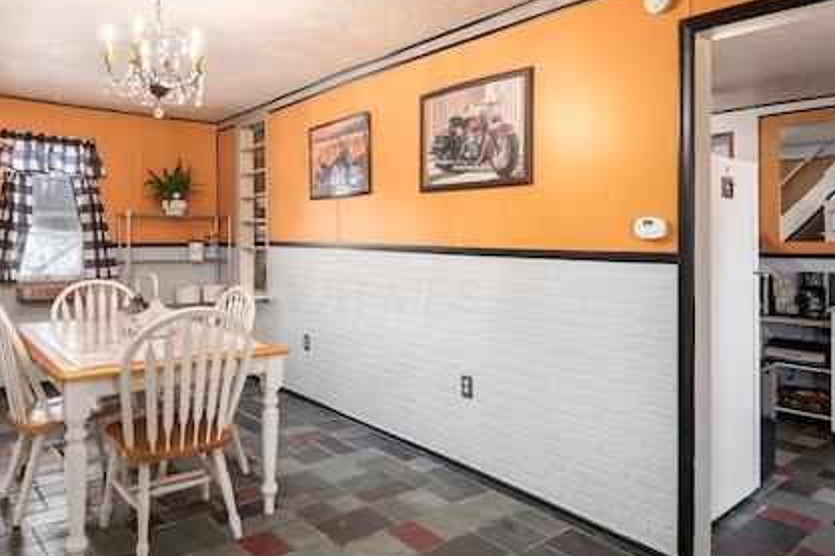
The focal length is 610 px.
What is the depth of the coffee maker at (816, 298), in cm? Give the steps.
Edge pixels: (814, 271), (814, 318)
Physical size: about 33.8 cm
Size in the image = 318 - 271 = 47 px
Distance from the camera = focal length * physical size / size in the image = 610 * 33.8 / 47 = 438.7 cm
